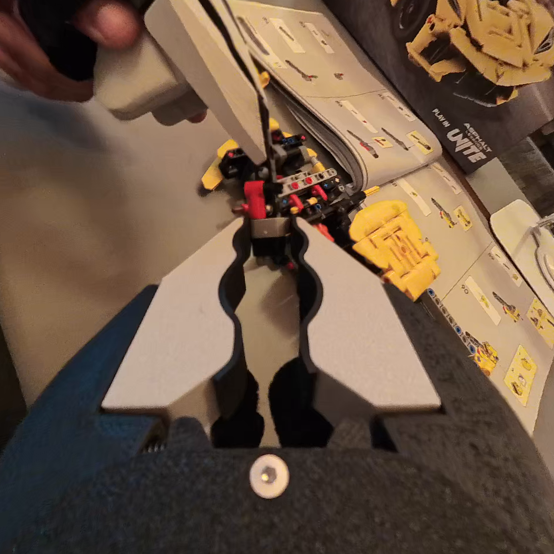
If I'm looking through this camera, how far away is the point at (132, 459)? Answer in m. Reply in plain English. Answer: The camera is separated from the point at (132, 459) by 0.054 m.
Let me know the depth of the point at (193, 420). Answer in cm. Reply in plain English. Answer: The camera sees the point at (193, 420) at a depth of 6.2 cm.
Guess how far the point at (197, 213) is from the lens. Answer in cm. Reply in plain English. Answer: From the lens, the point at (197, 213) is about 21.8 cm away.
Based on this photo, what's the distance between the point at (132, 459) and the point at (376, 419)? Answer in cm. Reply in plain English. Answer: Measured in 3D, the distance from the point at (132, 459) to the point at (376, 419) is 4.4 cm.
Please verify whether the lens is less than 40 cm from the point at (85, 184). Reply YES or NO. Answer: YES.
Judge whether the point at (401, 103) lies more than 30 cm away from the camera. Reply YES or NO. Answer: YES.
